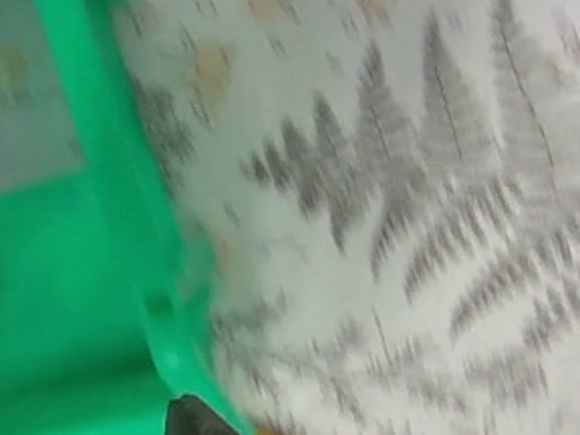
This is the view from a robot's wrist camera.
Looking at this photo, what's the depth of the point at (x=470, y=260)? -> 285 millimetres
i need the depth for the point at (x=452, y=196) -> 282 millimetres
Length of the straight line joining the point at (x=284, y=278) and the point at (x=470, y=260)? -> 55 millimetres
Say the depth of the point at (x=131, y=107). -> 256 millimetres
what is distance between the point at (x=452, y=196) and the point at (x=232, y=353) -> 83 millimetres
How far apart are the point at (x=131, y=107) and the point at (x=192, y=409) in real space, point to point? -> 143 millimetres
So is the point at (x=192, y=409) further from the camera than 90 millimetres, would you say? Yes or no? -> yes
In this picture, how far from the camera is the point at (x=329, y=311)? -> 288 millimetres
